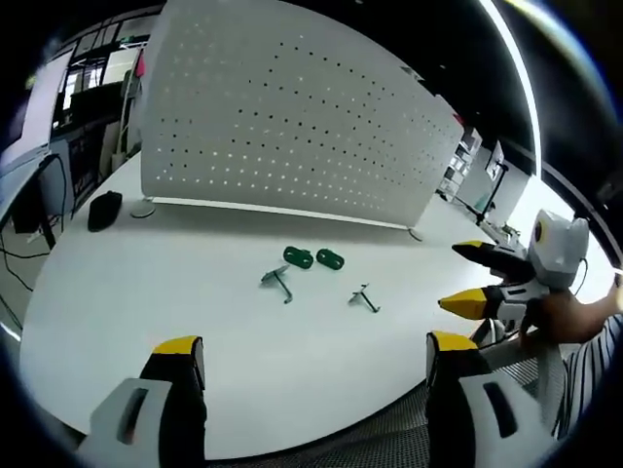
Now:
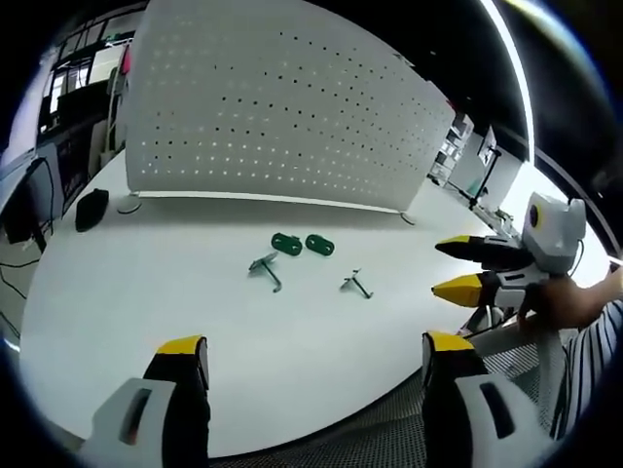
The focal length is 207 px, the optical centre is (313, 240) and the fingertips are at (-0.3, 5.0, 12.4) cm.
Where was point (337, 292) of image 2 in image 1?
[345, 305]
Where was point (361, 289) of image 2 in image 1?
[369, 303]
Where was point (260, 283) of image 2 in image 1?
[271, 294]
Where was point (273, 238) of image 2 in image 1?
[285, 251]
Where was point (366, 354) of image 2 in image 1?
[372, 366]
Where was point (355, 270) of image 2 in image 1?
[363, 285]
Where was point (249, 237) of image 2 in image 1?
[262, 249]
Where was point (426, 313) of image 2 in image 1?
[432, 326]
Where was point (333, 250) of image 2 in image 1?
[343, 264]
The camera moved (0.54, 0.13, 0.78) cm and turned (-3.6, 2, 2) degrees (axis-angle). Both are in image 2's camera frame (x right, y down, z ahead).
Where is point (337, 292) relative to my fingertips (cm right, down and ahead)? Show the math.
Same point in image 1: (345, 305)
Lens distortion: small
Corrected for the turn = (345, 305) rotated by (3.6, -2, -2) degrees = (339, 290)
Disparity in x = 339 - 337 = 2 px, too small to triangulate
Estimated depth ≈ 26.8 cm
Right of the camera = (x - centre x) · depth / focal length = (337 - 313) · 26.8 / 207 = 3.1 cm
Down from the camera = (y - centre y) · depth / focal length = (292 - 240) · 26.8 / 207 = 6.7 cm
Offset = (right, down, depth) - fingertips = (3.1, 6.7, 26.8) - (-0.3, 5.0, 12.4) = (3.4, 1.7, 14.4) cm
If I closed now, would that point be between the fingertips? no
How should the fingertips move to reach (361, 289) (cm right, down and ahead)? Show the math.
Same point in image 1: (369, 303)
Lens distortion: small
Corrected for the turn = (369, 303) rotated by (3.6, -2, -2) degrees = (362, 287)
Disparity in y = 287 - 289 = -2 px, too small to triangulate
Estimated depth ≈ 27.7 cm
Right of the camera ≈ 6.7 cm
Down from the camera ≈ 6.7 cm
Offset = (right, down, depth) - fingertips = (6.7, 6.7, 27.7) - (-0.3, 5.0, 12.4) = (7.0, 1.7, 15.3) cm
If I closed now, would that point be between the fingertips? no
